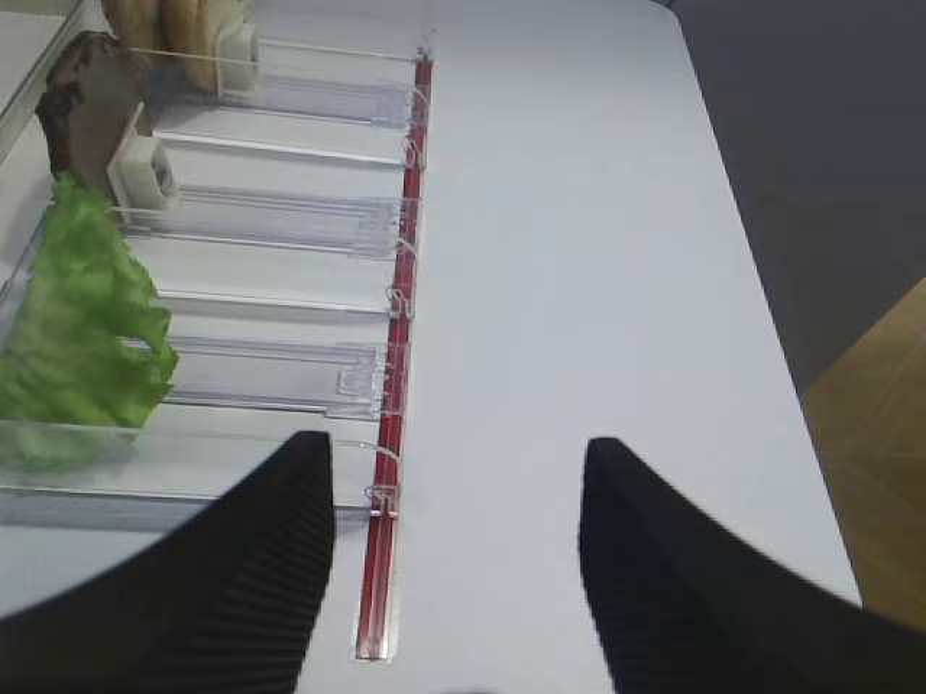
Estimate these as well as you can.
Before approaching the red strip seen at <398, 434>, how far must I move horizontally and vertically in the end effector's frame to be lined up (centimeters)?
It's 3.0 cm to the left and 9.6 cm down.
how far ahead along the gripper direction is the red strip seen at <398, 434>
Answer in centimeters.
Looks like 17.6 cm.
